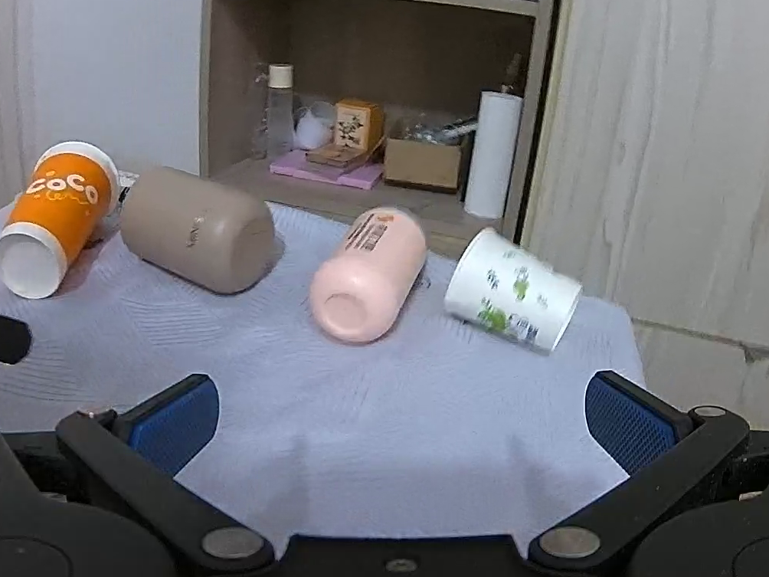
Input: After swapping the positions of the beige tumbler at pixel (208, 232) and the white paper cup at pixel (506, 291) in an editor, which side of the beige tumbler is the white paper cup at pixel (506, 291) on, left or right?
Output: Left.
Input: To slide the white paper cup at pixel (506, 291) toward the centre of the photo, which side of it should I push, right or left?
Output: Right.
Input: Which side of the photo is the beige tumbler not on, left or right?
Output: Right.
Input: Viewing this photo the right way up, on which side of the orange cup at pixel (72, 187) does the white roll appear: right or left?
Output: Right.
